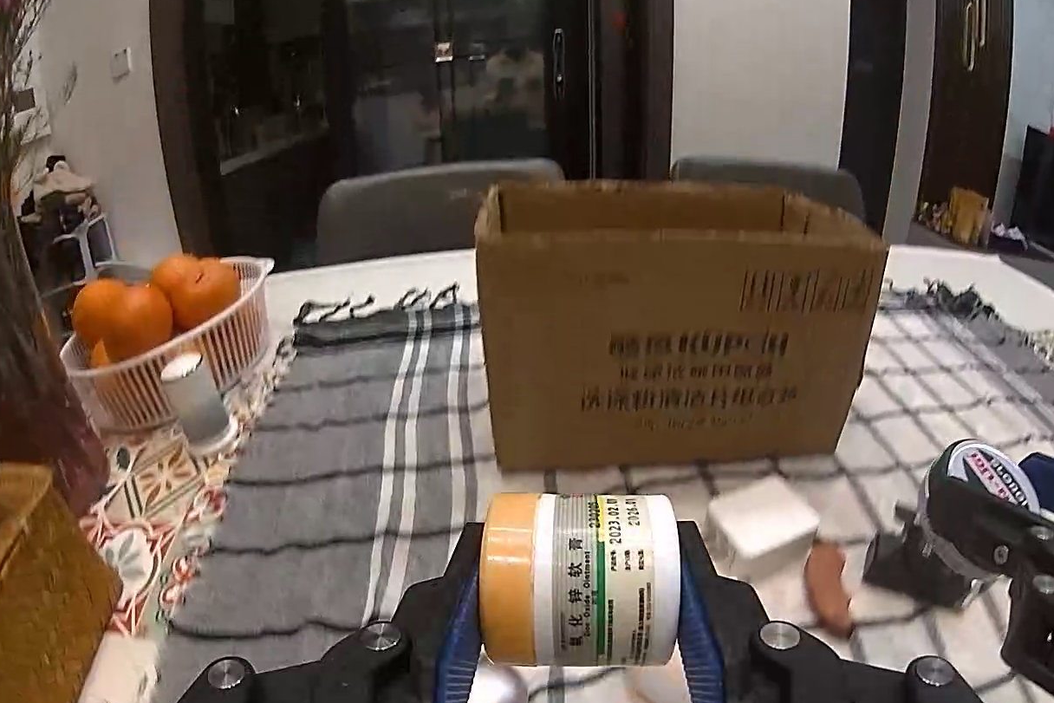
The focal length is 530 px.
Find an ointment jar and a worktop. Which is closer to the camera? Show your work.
Ointment jar: pixel (579, 580), depth ~ 9.7 cm
Worktop: pixel (1018, 368), depth ~ 44.9 cm
Comparison: 9.7 < 44.9
Closer to the camera: ointment jar
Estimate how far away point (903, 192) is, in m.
2.473
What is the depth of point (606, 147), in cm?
154.9
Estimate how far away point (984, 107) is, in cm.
200.3
